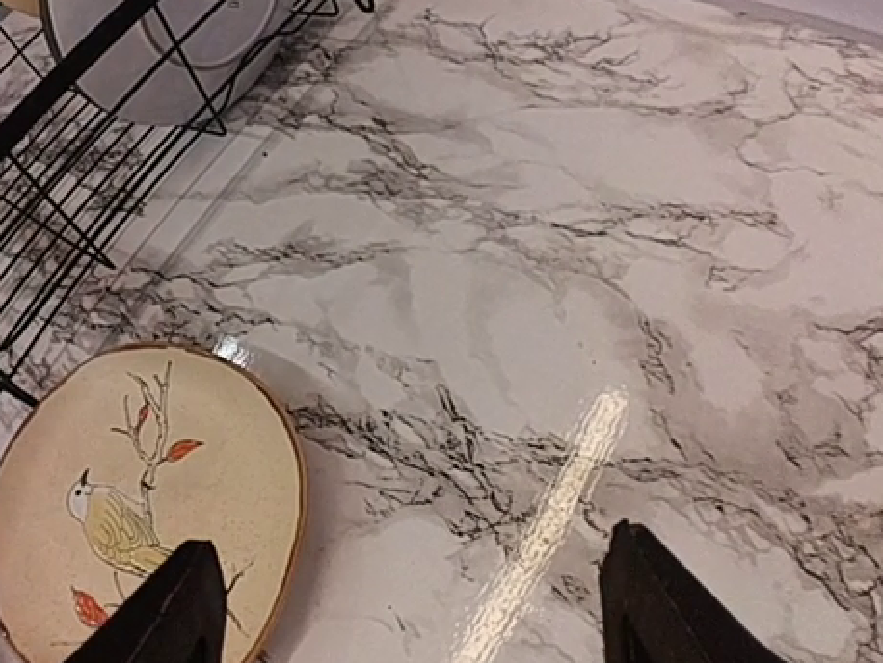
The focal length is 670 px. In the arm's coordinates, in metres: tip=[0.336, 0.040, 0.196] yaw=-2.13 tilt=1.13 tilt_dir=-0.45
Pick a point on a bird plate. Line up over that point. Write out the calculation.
Bird plate: at (159, 448)
Where the gripper would land: (512, 630)
Error right in the image ≈ -0.175 m
Error up in the image ≈ 0.092 m
Image right, in the arm's axes = (cos(yaw), sin(yaw)) = (cos(-2.13), sin(-2.13)) = (-0.531, -0.848)
Image up, in the arm's axes = (-sin(yaw), cos(yaw)) = (0.848, -0.531)
Move = error right · image right + error up · image up = -0.175 · (-0.531, -0.848) + 0.092 · (0.848, -0.531) = (0.171, 0.100) m
New position = tip + move = (0.336, 0.040) + (0.171, 0.100) = (0.507, 0.140) m
Length of the move = √(0.171² + 0.100²) = 0.198 m
Lined up before the move (within 0.02 m)? 0.198 ≥ 0.02, so no
